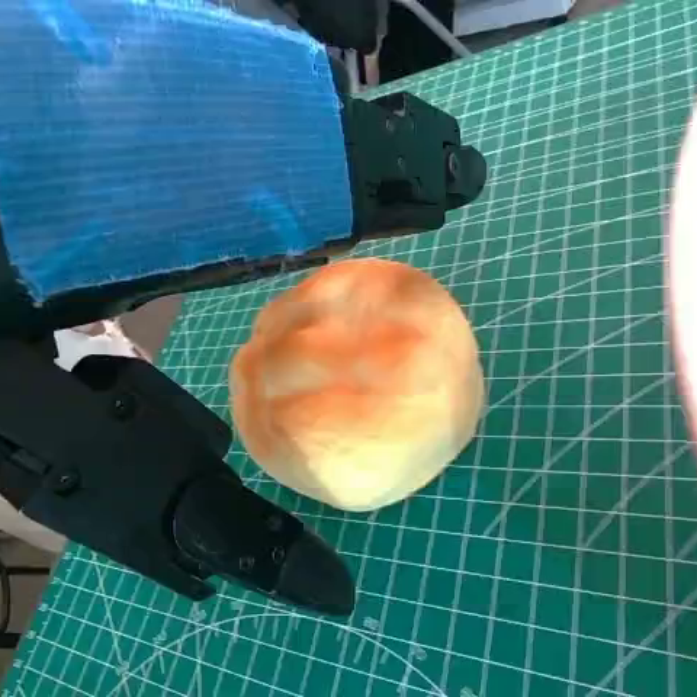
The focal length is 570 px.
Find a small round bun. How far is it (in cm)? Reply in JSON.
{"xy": [359, 373], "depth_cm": 14.5}
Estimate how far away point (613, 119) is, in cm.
21.0
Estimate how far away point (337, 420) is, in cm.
14.3
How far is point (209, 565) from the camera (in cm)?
9.2
